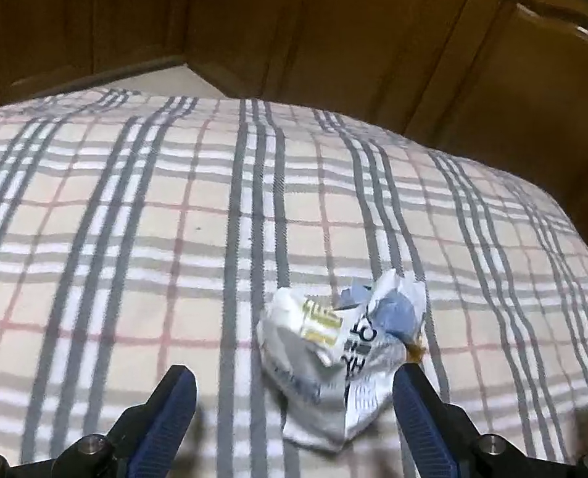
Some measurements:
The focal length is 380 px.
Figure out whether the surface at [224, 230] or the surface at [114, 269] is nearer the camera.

Should be the surface at [114, 269].

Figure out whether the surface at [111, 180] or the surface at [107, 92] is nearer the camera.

Should be the surface at [111, 180].

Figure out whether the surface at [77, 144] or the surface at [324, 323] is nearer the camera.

Should be the surface at [324, 323].

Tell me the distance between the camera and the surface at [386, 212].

234 mm or so.

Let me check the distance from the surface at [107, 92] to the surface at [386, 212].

Straight line: 338 mm.

